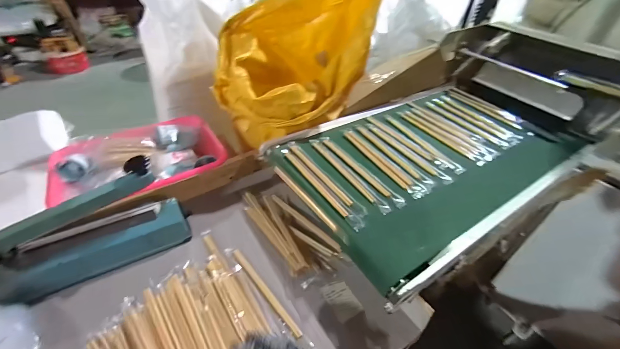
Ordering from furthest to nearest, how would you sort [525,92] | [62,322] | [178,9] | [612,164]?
[178,9]
[525,92]
[612,164]
[62,322]

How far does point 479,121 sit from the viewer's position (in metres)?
0.753

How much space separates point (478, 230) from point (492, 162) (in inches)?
8.85

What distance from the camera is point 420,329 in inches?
18.79

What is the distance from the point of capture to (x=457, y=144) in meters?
0.678

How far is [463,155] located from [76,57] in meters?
2.740

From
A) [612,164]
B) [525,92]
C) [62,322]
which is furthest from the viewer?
[525,92]

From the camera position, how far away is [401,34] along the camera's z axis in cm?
148.3

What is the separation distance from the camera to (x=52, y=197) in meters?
0.573

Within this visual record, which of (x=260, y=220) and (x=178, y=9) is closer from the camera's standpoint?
(x=260, y=220)

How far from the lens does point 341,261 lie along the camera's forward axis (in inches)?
21.71

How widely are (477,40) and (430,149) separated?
0.530 meters

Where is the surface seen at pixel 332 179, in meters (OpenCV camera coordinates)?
(0.044, 0.009, 0.574)

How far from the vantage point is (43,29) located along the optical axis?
1943 millimetres

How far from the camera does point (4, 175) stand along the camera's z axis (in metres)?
0.879

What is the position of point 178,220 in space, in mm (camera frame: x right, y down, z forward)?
(-254, 89, 550)

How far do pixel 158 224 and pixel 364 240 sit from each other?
0.378 metres

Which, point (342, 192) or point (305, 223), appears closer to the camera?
point (342, 192)

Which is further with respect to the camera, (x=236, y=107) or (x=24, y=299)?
(x=236, y=107)

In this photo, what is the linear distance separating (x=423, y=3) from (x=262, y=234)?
1.322 metres

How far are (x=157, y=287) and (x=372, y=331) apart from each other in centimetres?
36.2

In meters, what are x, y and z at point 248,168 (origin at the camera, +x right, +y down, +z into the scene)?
(-0.154, -0.014, 0.713)

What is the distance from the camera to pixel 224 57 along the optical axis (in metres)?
0.740
